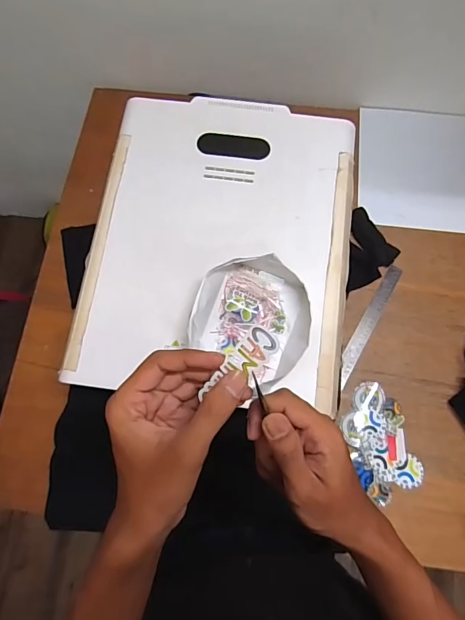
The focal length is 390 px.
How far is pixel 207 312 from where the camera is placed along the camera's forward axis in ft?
1.85

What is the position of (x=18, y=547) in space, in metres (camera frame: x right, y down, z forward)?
(-0.721, 0.799, 1.332)

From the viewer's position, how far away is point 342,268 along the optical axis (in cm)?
61.8

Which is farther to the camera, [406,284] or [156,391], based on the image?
[406,284]

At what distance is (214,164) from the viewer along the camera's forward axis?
2.167 ft

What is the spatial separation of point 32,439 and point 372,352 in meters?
0.62

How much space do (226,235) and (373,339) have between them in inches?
13.53

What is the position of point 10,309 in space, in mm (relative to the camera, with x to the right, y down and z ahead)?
(-566, -3, 1005)

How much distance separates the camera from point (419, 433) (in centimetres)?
70.8

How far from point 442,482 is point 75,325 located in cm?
66.6

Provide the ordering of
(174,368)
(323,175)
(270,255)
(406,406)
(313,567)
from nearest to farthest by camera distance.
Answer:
(174,368)
(313,567)
(270,255)
(323,175)
(406,406)

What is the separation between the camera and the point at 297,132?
2.176ft

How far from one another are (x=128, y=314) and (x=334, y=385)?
32.3 centimetres

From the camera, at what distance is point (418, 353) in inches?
29.33

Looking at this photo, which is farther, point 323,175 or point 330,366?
point 323,175

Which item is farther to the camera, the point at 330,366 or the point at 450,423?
the point at 450,423

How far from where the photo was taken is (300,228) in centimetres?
63.3

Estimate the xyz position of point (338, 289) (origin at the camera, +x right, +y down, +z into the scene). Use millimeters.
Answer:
(163, -32, 605)

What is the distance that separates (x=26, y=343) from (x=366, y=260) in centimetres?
67.3

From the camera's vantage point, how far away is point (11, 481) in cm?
66.5

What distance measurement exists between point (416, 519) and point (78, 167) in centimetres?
94.5

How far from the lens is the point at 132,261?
61.9 centimetres

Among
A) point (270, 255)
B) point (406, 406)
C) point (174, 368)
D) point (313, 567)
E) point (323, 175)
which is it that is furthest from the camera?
point (406, 406)
